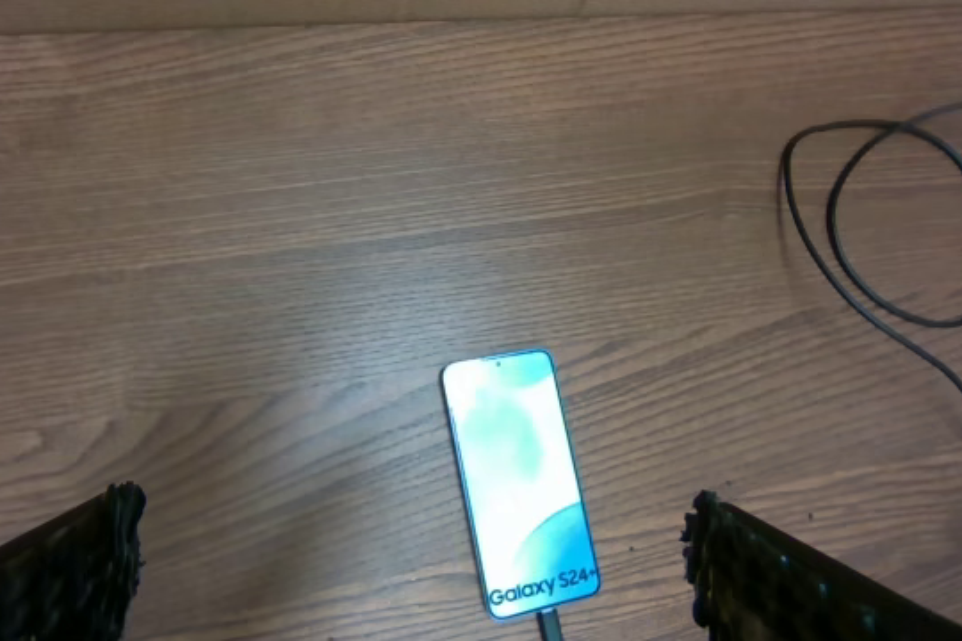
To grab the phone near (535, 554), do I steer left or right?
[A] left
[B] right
[B] right

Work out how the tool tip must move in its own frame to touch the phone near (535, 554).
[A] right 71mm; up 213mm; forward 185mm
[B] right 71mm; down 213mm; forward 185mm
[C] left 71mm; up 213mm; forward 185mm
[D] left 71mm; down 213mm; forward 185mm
[B] right 71mm; down 213mm; forward 185mm

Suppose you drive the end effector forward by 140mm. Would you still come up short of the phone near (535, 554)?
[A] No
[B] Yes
[B] Yes

